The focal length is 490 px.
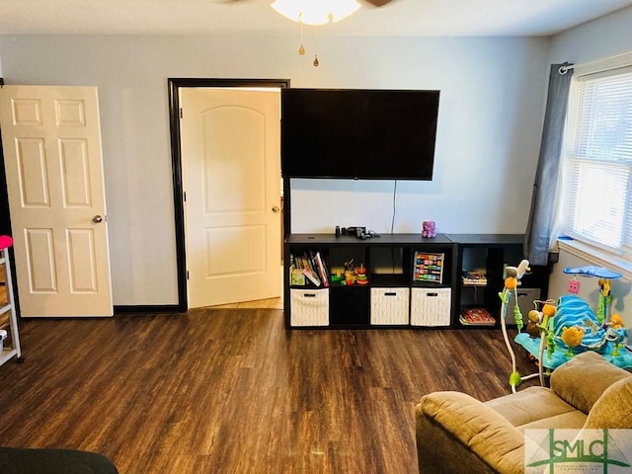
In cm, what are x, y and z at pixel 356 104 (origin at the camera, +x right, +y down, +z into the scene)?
(32, -104, 379)

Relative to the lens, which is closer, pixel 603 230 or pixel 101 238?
pixel 603 230

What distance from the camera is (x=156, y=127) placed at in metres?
4.04

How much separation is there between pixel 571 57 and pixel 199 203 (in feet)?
10.5

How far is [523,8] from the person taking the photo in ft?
10.0

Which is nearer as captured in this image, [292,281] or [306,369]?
[306,369]

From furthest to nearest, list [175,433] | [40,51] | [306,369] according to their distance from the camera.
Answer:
[40,51], [306,369], [175,433]

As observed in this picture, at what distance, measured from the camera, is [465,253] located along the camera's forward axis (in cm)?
426

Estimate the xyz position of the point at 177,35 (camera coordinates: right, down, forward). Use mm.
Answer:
(-1106, -1609, 3871)

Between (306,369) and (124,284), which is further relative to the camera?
(124,284)

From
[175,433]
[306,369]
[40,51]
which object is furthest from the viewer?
[40,51]

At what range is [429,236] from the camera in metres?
4.04

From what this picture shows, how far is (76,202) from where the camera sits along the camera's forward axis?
13.2 feet

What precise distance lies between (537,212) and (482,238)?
19.2 inches

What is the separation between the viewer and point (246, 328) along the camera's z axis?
4.03m

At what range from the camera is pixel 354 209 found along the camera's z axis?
13.8 ft

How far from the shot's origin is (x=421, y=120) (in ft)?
12.6

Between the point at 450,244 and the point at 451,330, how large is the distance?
2.38ft

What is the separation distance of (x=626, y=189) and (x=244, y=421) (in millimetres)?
2784

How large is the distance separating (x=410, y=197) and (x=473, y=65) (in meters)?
1.19

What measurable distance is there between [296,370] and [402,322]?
114 cm

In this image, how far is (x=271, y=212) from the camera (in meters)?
4.64

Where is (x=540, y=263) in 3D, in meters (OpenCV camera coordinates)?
(1.74, 0.20, 3.77)
